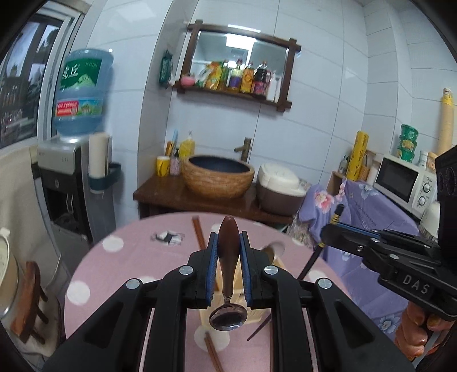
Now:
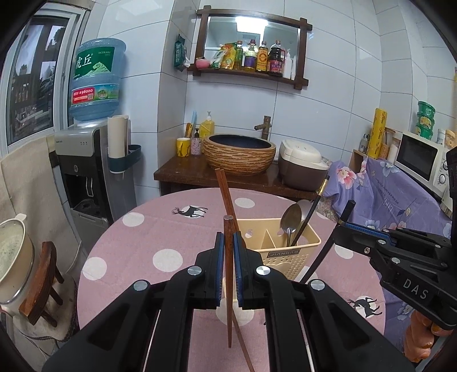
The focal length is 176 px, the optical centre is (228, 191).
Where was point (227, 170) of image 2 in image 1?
[205, 194]
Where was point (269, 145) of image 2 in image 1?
[248, 169]
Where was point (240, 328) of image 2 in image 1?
[217, 353]
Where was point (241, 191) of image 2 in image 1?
[218, 216]
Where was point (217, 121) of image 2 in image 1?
[198, 141]
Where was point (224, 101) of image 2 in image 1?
[205, 120]
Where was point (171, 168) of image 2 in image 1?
[150, 188]
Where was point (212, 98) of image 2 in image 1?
[195, 117]
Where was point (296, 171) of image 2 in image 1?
[274, 197]
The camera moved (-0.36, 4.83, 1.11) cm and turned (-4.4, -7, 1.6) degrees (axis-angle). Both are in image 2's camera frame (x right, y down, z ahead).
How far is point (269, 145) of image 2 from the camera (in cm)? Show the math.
In image 1: (248, 169)
Lens distortion: small
Without the rotation = (248, 169) rotated by (4.4, 7, -1.6) degrees = (270, 154)
Shift in y = 154 - 145 = 9 px, too small to triangulate
Depth ~ 93.0 cm
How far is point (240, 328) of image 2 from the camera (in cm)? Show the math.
In image 1: (217, 353)
Lens distortion: too large to triangulate
Depth ~ 23.7 cm
